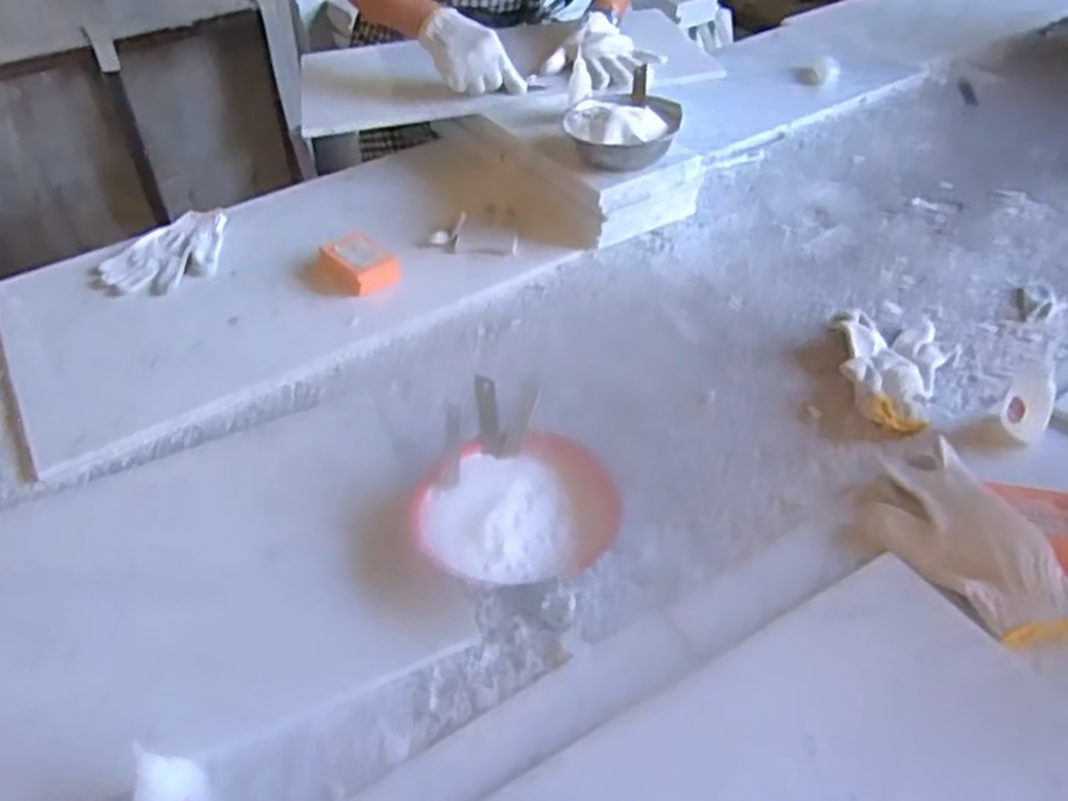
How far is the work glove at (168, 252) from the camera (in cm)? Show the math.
Edge pixels: (97, 284), (226, 215)
Real size ≈ 18.9 cm
Size in pixels = √((226 − 97)² + (284 − 215)²) = 146 px
Focal length ≈ 860 px
Depth = focal length × real size / size in pixels = 860 × 18.9 / 146 = 111.3 cm
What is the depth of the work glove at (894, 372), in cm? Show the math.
Edge pixels: (836, 315), (923, 428)
Real size ≈ 14.1 cm
Size in pixels = √((923 − 836)² + (428 − 315)²) = 143 px
Depth = focal length × real size / size in pixels = 860 × 14.1 / 143 = 84.8 cm
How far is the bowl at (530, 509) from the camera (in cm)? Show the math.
Edge pixels: (411, 507), (622, 507)
Real size ≈ 17.5 cm
Size in pixels = 622 − 411 = 211 px
Depth = focal length × real size / size in pixels = 860 × 17.5 / 211 = 71.3 cm
